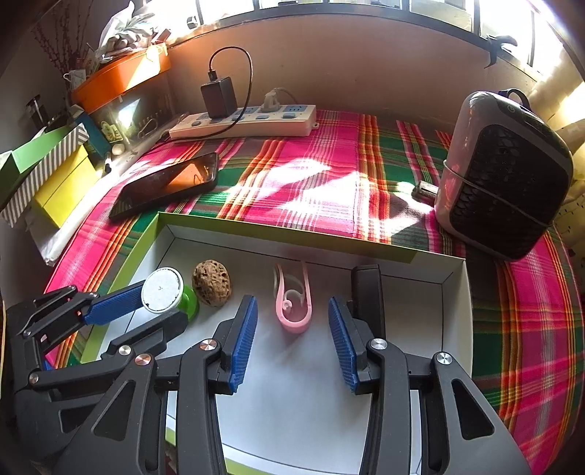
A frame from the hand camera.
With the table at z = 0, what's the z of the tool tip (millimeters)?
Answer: 19 mm.
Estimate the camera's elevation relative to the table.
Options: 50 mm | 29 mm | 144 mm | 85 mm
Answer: 144 mm
